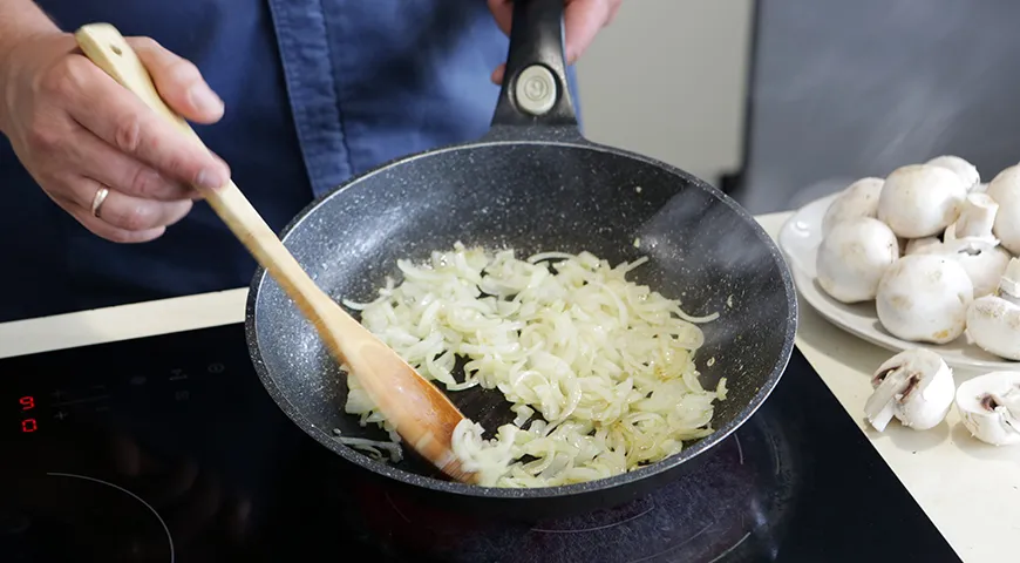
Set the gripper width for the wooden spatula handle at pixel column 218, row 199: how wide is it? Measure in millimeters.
24 millimeters
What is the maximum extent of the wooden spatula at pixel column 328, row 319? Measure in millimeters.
307 millimeters
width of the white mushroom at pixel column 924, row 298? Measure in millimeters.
52 millimeters
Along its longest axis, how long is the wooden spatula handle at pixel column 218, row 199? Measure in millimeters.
199 millimeters
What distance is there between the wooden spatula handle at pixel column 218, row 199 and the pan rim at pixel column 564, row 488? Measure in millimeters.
231 millimeters
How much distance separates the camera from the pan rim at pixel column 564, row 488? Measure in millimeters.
641 millimeters
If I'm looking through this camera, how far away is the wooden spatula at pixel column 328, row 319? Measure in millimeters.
747 millimeters
